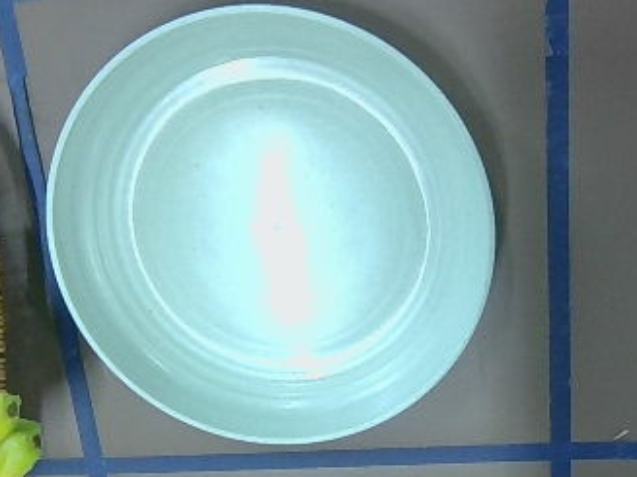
### Distance between the point at (392, 324) and the point at (632, 351) please
A: 37.3 centimetres
B: 20.6 centimetres
C: 11.3 centimetres
C

### What's the z-distance of the point at (392, 324) from the camera?
A: 103.7 centimetres
B: 41.6 centimetres
C: 26.3 centimetres
D: 65.7 centimetres
B

### What is the distance between the camera and the point at (515, 343)?
A: 42.2 centimetres
B: 68.7 centimetres
A

### At what distance from the camera does the point at (632, 351) appear?
A: 41.6 centimetres
B: 81.2 centimetres
A

### What's the depth of the point at (302, 92) in this frame?
A: 39.2 centimetres
B: 85.0 centimetres
C: 57.7 centimetres
A

### Tell me the distance between the point at (324, 398) and the point at (302, 92).
A: 7.2 centimetres
B: 3.7 centimetres
C: 14.1 centimetres
C

